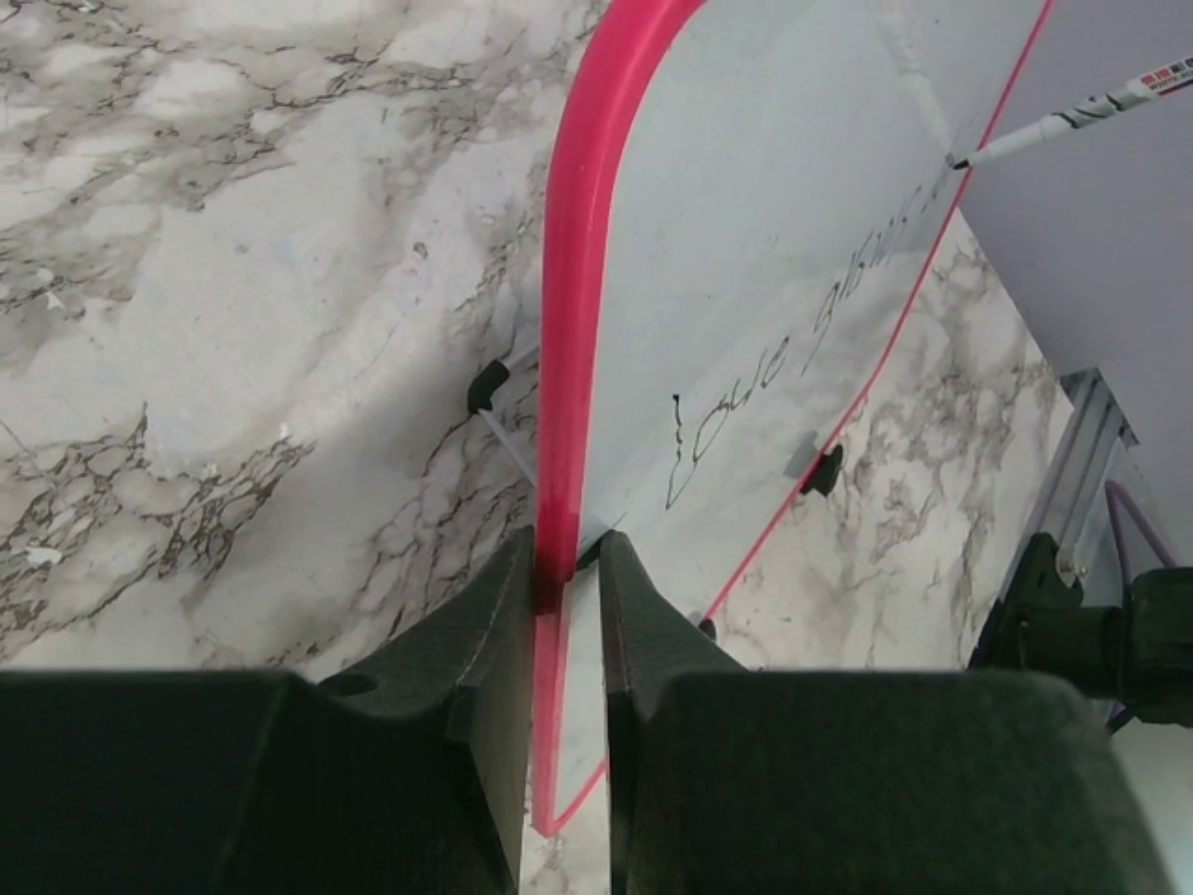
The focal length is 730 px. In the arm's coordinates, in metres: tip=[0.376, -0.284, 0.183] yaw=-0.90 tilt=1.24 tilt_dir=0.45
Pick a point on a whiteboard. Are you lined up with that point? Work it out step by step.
Whiteboard: at (752, 191)
Spot straight below the gripper: (356, 611)
Error right in the image ≈ 0.003 m
Error up in the image ≈ 0.052 m
Image right, in the arm's axes = (cos(yaw), sin(yaw)) = (cos(-0.90), sin(-0.90)) = (0.622, -0.783)
Image up, in the arm's axes = (-sin(yaw), cos(yaw)) = (0.783, 0.622)
Move = error right × image right + error up × image up = 0.003 × (0.622, -0.783) + 0.052 × (0.783, 0.622) = (0.043, 0.030) m
Goal = tip + move = (0.376, -0.284) + (0.043, 0.030) = (0.419, -0.254) m
Distance to move = √(0.043² + 0.030²) = 0.052 m
Lined up (within 0.02 m)? 0.052 ≥ 0.02, so no
